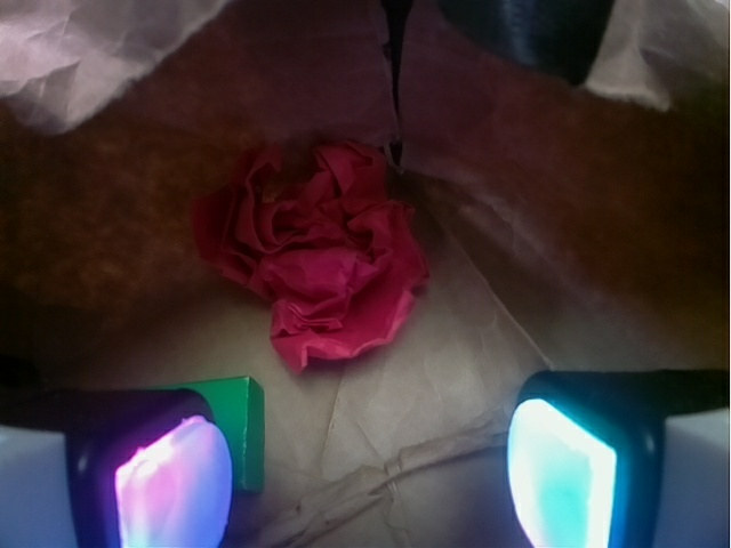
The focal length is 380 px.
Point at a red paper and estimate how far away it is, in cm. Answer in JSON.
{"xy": [331, 251], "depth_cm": 8.4}
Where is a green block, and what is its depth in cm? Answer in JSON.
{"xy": [234, 399], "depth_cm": 10.0}
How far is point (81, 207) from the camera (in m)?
0.100
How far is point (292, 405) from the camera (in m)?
0.110
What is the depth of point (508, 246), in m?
0.118
